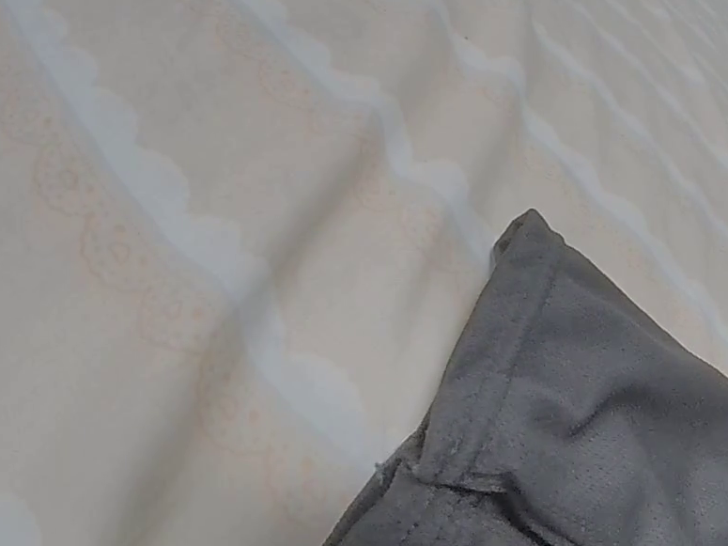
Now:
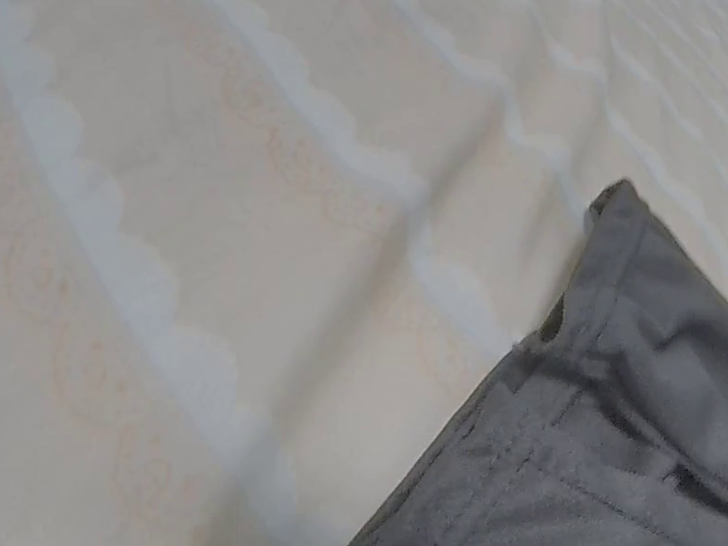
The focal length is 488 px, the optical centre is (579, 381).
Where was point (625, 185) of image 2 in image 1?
[531, 218]
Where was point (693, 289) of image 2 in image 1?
[622, 345]
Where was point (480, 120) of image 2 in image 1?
[352, 155]
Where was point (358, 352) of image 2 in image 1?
[190, 497]
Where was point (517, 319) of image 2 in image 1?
[394, 414]
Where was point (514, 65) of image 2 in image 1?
[404, 75]
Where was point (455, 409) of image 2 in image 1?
out of view
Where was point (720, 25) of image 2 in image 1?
[673, 2]
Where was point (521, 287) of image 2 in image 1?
[400, 370]
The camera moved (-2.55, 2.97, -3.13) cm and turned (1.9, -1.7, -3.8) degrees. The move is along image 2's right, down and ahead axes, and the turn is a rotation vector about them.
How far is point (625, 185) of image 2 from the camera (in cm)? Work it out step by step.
Match in image 1: (531, 218)
Lens distortion: too large to triangulate
Estimated depth ≈ 18.4 cm
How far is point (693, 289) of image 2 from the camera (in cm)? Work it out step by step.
Match in image 1: (622, 345)
Lens distortion: small
Without the rotation = (622, 345) rotated by (-1.9, 1.7, 3.8) degrees = (638, 365)
Shift in y = 365 − 289 = 76 px
Pixels from centre = 365 − 381 = -16 px
Depth = (focal length × move down − pixels from centre × move ahead) ÷ shift = (488 × 2.97 − (-16) × (-3.13)) ÷ 76 = (1449.36 − 50.08) ÷ 76 = 1399.28 ÷ 76 = 18.4 cm
